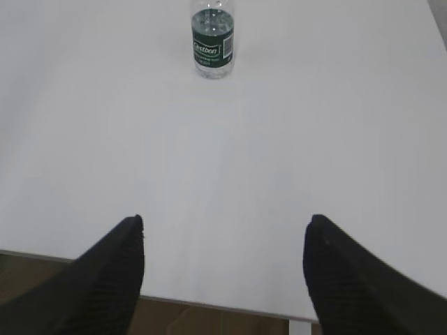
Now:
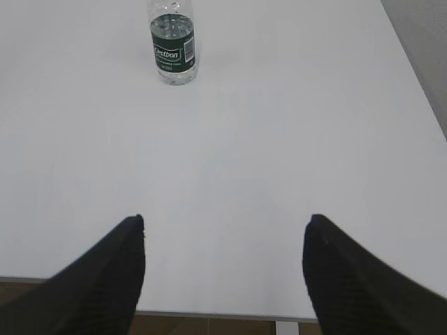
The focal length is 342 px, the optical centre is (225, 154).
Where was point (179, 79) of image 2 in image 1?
[215, 74]
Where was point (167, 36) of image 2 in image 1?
[207, 31]
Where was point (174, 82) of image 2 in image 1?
[210, 76]
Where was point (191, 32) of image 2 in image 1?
[231, 29]
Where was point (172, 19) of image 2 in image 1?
[213, 14]
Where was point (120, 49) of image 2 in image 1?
[158, 39]
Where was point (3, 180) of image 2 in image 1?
[47, 165]
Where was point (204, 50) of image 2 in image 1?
[241, 44]
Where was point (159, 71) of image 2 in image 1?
[197, 65]
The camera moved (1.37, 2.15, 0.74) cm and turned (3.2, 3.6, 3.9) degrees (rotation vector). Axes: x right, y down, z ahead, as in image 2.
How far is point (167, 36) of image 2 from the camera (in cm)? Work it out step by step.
Match in image 1: (207, 31)
Lens distortion: small
With the camera's turn undone = (207, 31) rotated by (-3.2, -3.6, -3.9) degrees = (178, 54)
Parallax in y = 54 − 36 = 18 px
Pixels from centre = 54 − 154 = -100 px
Depth = (focal length × move down − pixels from centre × move ahead) ÷ parallax = (342 × 2.15 − (-100) × 0.74) ÷ 18 = (735.3 − (-74)) ÷ 18 = 809.3 ÷ 18 = 45.0 cm
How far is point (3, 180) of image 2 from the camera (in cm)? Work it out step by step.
Match in image 1: (47, 165)
Lens distortion: small
With the camera's turn undone = (47, 165) rotated by (-3.2, -3.6, -3.9) degrees = (20, 198)
Parallax in y = 198 − 180 = 18 px
Pixels from centre = 198 − 154 = 44 px
Depth = (focal length × move down − pixels from centre × move ahead) ÷ parallax = (342 × 2.15 − 44 × 0.74) ÷ 18 = (735.3 − 32.56) ÷ 18 = 702.74 ÷ 18 = 39.0 cm
